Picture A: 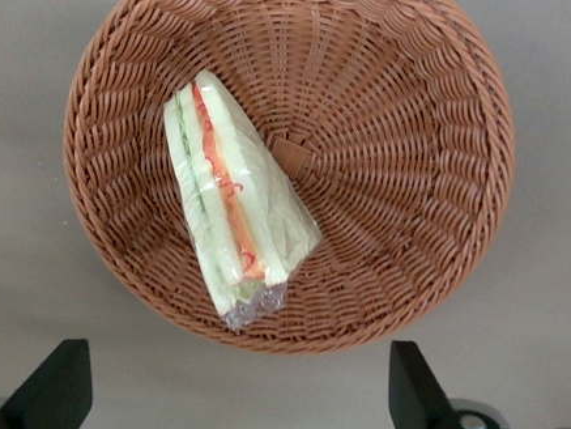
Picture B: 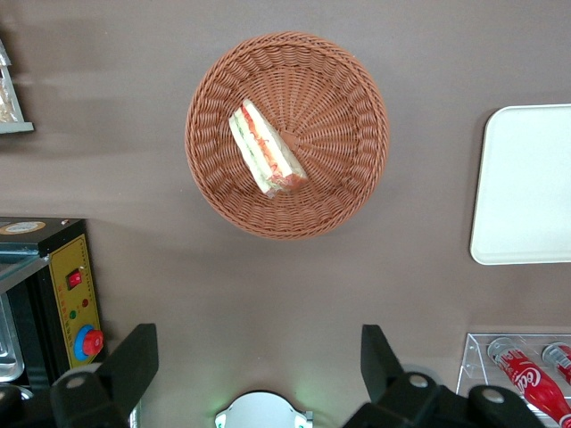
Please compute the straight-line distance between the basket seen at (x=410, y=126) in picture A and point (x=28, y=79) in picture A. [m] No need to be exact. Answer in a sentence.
From the basket seen at (x=410, y=126) in picture A to point (x=28, y=79) in picture A it is 0.28 m.
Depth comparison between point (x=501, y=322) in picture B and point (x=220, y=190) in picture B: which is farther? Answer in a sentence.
Measured from the camera, the farther of point (x=501, y=322) in picture B and point (x=220, y=190) in picture B is point (x=501, y=322) in picture B.
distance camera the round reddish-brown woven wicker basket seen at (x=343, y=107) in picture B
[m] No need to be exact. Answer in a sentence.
The round reddish-brown woven wicker basket seen at (x=343, y=107) in picture B appears at a camera distance of 0.52 m.
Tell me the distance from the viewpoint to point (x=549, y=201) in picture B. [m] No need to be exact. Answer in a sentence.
The estimated depth of point (x=549, y=201) in picture B from the camera is 0.58 m.
